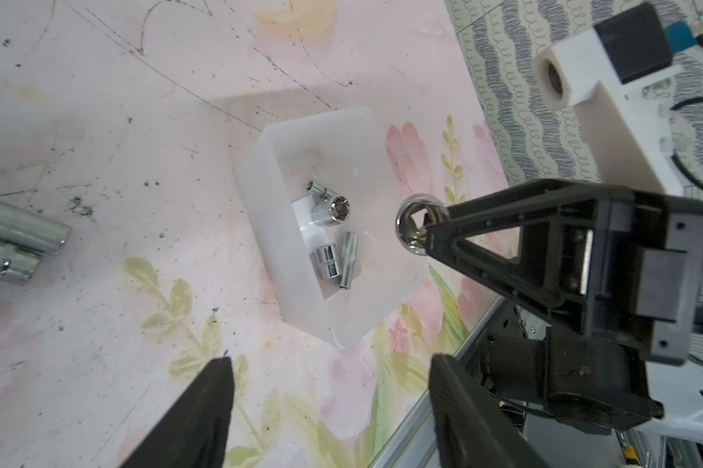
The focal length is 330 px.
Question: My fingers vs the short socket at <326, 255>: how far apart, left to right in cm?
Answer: 0.4 centimeters left

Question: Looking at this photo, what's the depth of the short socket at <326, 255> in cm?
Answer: 28.6 centimeters

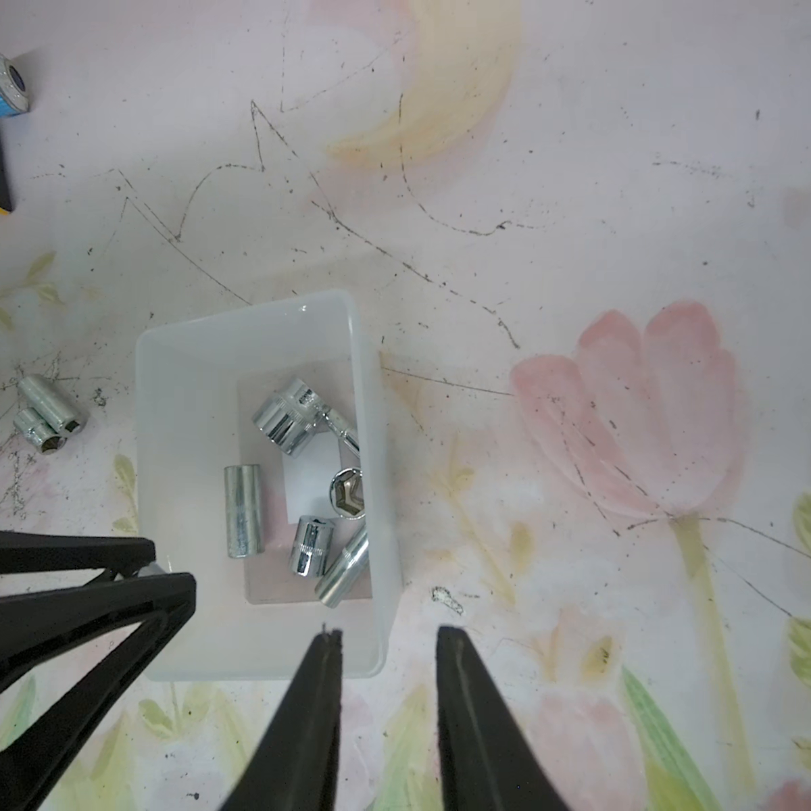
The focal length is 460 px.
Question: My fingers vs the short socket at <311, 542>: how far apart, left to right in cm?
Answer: 3.9 centimeters left

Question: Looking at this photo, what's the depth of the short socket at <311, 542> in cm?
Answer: 23.8 centimeters

